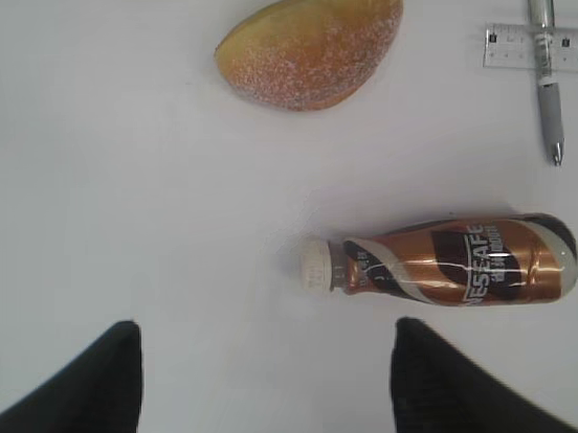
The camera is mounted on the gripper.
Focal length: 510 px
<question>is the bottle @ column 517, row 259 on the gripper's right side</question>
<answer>yes</answer>
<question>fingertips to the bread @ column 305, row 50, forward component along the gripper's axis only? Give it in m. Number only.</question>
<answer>0.199</answer>
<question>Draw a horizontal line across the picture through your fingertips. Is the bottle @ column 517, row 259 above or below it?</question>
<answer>above</answer>
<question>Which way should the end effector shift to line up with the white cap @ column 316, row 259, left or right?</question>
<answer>right</answer>
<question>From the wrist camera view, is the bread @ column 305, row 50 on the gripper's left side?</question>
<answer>no</answer>
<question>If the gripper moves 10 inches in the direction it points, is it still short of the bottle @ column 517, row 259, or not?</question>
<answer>no</answer>
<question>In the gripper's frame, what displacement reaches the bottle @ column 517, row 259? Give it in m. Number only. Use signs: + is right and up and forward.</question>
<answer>[0.150, -0.058, 0.177]</answer>
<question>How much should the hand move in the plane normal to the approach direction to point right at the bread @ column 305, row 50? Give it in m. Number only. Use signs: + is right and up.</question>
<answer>[0.023, 0.058]</answer>
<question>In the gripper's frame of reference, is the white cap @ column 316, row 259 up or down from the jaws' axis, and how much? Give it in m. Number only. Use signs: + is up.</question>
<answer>-0.064</answer>
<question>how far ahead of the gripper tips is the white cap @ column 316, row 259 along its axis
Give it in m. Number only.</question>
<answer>0.188</answer>
